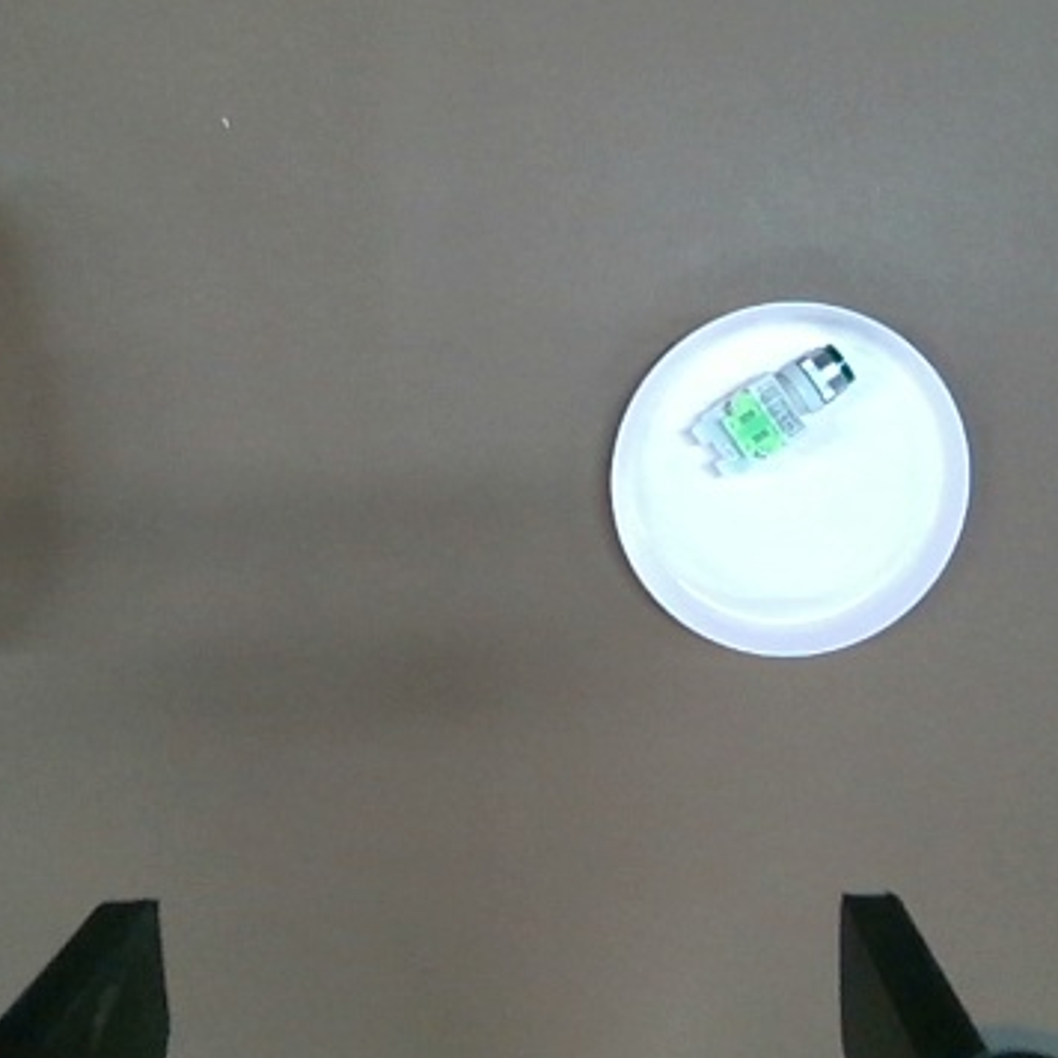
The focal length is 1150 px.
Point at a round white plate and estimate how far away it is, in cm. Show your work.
Position in the image: (803, 554)
Endpoints: (613, 479), (967, 479)
Apparent span = 967 - 613 = 354 px
Actual span: about 18.3 cm
Depth = focal length * actual span / apparent span = 1150 * 18.3 / 354 = 59.4 cm
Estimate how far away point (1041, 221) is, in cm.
58.6
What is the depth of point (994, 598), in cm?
61.4
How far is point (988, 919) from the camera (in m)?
0.639
